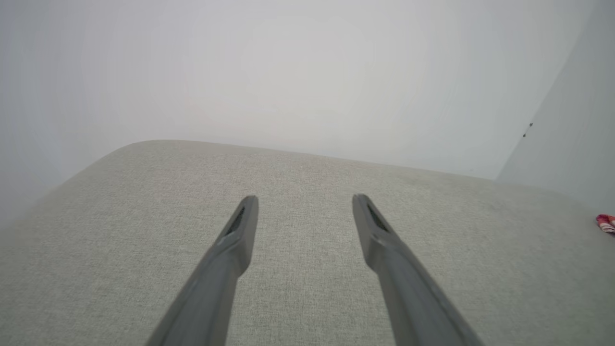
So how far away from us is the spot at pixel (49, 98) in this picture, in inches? Somewhere near 23.5 in.
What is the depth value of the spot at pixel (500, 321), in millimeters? Close to 222 mm.
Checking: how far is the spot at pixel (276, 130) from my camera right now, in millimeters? The camera is 669 mm from the spot at pixel (276, 130).
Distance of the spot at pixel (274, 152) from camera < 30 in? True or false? true
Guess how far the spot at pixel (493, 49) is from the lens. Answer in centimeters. 59.8 cm or so.
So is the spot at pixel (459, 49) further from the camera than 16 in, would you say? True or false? true
